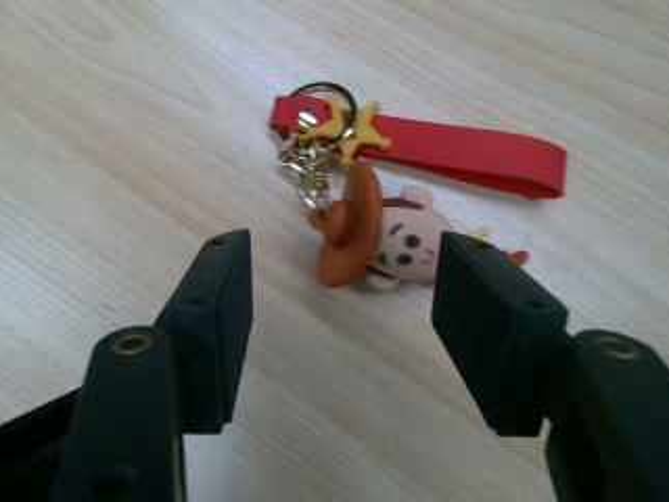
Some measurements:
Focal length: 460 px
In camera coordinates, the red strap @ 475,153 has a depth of 164 millimeters.
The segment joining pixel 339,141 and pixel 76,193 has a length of 95 millimeters.
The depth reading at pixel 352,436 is 151 millimeters.
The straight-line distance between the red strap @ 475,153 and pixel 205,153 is 97 millimeters.
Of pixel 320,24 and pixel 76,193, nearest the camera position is pixel 76,193.
